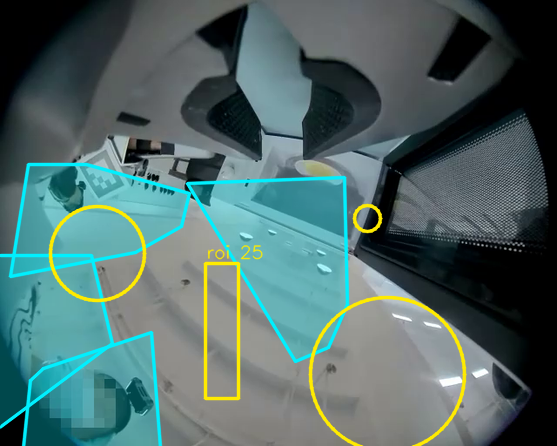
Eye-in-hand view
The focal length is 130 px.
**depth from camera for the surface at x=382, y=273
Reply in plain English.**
Approximately 0.139 m.

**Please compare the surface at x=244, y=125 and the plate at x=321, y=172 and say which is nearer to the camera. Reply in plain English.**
The surface at x=244, y=125 is the nearer one.

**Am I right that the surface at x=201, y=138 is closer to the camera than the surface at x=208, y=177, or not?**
yes

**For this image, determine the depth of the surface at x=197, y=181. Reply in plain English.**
It's roughly 1.030 m from the lens.

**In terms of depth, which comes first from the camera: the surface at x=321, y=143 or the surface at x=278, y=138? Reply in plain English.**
Looks like the surface at x=321, y=143.

